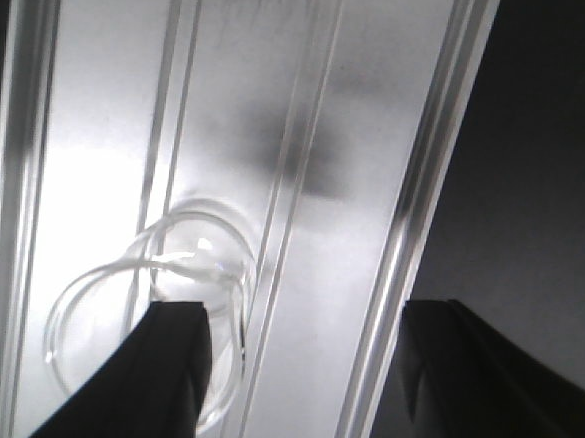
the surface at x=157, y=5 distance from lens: 16 centimeters
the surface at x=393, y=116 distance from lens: 17 centimeters
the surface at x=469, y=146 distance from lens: 17 centimeters
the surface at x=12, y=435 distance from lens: 20 centimeters
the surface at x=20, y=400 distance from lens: 20 centimeters
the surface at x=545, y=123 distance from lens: 17 centimeters
